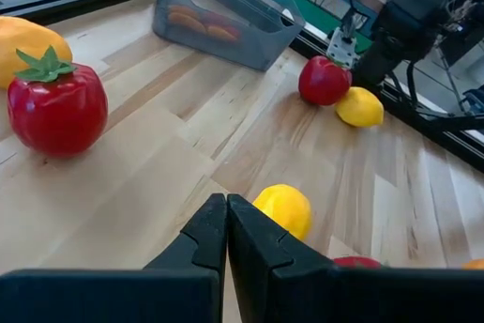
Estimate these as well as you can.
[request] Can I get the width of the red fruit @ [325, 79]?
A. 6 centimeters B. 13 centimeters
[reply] A. 6 centimeters
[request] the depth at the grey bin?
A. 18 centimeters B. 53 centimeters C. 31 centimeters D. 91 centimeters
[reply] B. 53 centimeters
